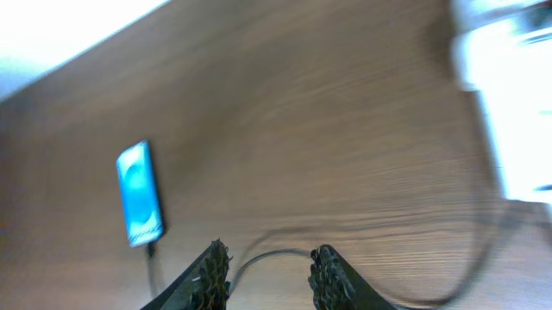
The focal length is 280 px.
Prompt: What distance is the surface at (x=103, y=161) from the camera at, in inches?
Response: I'd estimate 20.4 inches.

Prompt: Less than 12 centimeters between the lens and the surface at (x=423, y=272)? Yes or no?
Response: No.

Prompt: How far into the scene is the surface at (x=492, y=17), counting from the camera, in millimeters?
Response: Close to 247 millimeters.

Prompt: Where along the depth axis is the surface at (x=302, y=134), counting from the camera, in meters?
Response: 0.347 meters or so.

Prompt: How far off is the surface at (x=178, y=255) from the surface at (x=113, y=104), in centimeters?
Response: About 30.9 centimeters.

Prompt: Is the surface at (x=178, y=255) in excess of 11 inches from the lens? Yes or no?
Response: Yes.

